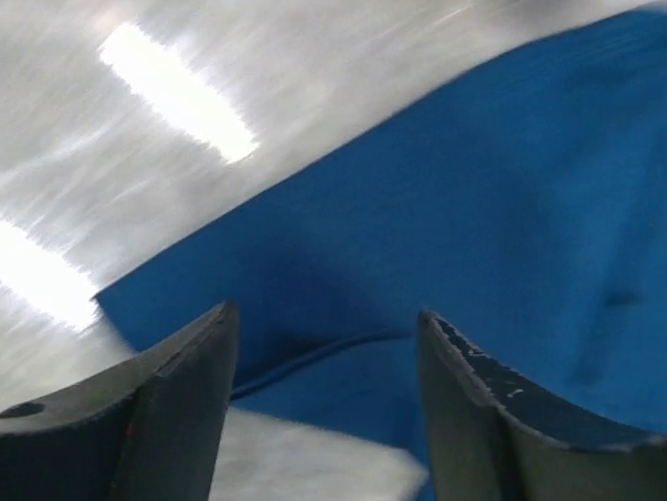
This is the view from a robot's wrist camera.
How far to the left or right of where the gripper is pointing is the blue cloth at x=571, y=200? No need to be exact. 12 centimetres to the right
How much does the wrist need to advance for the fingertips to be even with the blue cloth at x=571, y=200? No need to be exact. approximately 12 centimetres
